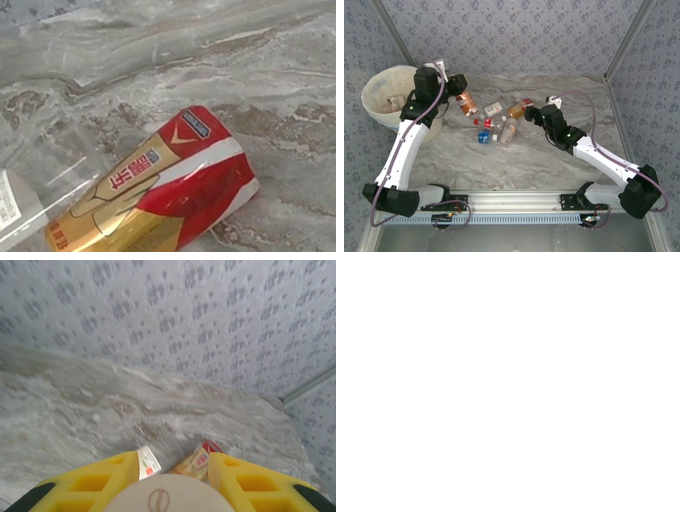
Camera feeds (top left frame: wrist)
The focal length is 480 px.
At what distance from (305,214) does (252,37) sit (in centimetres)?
18.1

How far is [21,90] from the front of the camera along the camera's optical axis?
1.661 feet

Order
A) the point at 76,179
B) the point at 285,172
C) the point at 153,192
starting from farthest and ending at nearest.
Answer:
the point at 76,179
the point at 285,172
the point at 153,192

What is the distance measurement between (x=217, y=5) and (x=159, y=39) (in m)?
0.07

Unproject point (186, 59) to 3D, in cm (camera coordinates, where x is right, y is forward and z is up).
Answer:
(1.7, 44.8, 6.2)

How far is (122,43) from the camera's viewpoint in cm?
49.4

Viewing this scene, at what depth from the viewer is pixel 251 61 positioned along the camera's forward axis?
0.42 m

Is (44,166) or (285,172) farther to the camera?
(44,166)

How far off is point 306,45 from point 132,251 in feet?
0.76

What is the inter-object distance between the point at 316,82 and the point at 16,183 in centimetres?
25.1

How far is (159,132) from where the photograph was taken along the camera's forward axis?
332 mm

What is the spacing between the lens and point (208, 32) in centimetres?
45.9

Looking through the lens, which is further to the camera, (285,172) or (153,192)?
(285,172)

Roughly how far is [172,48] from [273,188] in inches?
7.28

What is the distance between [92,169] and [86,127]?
5.0cm

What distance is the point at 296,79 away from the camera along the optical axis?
39.3 centimetres

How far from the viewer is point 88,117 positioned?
0.45 metres

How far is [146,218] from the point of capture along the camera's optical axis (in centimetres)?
29.4

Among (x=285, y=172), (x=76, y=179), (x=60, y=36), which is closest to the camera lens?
(x=285, y=172)

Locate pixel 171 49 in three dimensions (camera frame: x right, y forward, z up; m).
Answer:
(0.003, 0.464, 0.074)

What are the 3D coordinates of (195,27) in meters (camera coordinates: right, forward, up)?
(0.026, 0.470, 0.096)

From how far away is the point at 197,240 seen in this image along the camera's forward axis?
1.111 ft
